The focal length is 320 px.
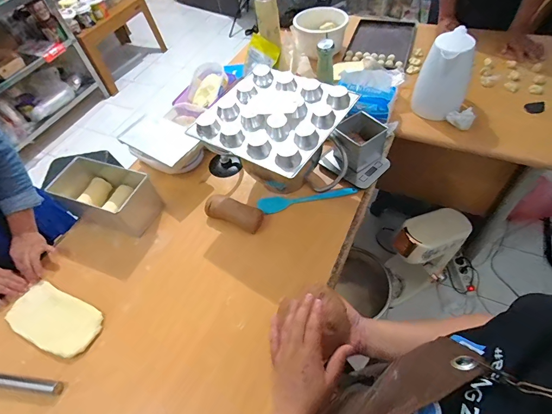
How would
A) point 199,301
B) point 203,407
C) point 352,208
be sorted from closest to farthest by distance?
point 203,407 → point 199,301 → point 352,208

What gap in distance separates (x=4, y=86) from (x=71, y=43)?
47.4 centimetres

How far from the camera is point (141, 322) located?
728 mm

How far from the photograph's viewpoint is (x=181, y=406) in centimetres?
61.8

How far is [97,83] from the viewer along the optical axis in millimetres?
2348

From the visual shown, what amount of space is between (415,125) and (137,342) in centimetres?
95.2

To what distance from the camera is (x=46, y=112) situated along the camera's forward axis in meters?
2.150

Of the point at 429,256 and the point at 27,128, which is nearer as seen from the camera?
the point at 429,256

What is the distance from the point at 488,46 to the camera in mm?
1159

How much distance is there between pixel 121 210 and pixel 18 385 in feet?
1.325

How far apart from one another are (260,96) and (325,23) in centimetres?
69.4

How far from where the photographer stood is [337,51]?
126.2 cm

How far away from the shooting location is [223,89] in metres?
1.091

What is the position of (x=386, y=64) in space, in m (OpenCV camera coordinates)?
(0.404, -0.519, 1.167)

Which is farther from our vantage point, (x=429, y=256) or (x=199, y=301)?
(x=429, y=256)

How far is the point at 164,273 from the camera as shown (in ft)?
2.635

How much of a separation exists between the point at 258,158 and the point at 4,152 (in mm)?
647

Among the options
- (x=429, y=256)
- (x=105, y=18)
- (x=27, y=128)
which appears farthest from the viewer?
(x=105, y=18)

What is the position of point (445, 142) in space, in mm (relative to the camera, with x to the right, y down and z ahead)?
(506, -192, 947)

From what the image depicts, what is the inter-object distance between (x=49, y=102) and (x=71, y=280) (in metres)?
1.874

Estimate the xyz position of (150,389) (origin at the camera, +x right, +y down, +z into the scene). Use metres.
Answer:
(-0.246, 0.359, 0.638)

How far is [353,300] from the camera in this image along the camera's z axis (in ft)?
4.690

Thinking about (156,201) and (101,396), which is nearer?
(101,396)
